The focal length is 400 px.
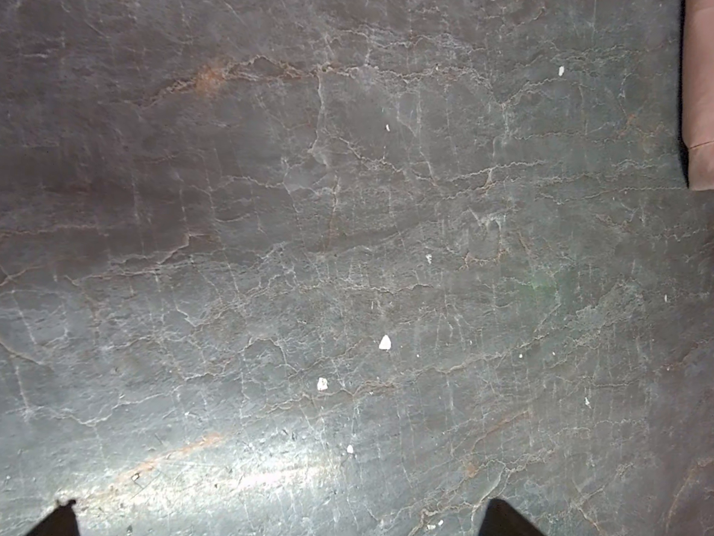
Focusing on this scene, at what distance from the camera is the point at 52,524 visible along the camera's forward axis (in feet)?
0.24

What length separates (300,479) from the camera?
223 millimetres

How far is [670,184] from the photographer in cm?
44.2

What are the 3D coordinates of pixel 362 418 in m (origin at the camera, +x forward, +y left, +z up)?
(0.248, -0.001, -0.086)

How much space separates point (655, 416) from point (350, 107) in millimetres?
408

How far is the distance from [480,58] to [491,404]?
223 millimetres

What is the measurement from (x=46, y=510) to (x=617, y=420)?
44.0 centimetres

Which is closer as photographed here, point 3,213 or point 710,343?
point 3,213

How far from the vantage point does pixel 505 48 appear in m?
0.31

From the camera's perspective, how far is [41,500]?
150 mm

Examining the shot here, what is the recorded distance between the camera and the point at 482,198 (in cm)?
30.3

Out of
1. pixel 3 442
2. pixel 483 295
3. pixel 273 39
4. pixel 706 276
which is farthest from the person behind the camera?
pixel 706 276

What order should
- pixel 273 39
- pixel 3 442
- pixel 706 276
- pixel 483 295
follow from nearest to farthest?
pixel 3 442 → pixel 273 39 → pixel 483 295 → pixel 706 276

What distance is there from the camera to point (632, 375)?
416 millimetres

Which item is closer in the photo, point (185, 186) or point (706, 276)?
point (185, 186)

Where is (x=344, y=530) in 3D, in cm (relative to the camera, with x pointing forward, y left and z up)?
(24.0, 0.9, -14.8)

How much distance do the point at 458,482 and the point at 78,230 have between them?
28.0 cm

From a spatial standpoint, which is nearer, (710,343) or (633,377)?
(633,377)

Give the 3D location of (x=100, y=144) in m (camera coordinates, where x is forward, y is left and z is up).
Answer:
(0.166, 0.114, 0.052)

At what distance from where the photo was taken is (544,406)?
0.35m

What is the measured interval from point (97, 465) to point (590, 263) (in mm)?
379

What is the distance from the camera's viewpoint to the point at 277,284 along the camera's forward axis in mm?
215

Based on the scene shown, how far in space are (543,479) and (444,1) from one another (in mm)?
333
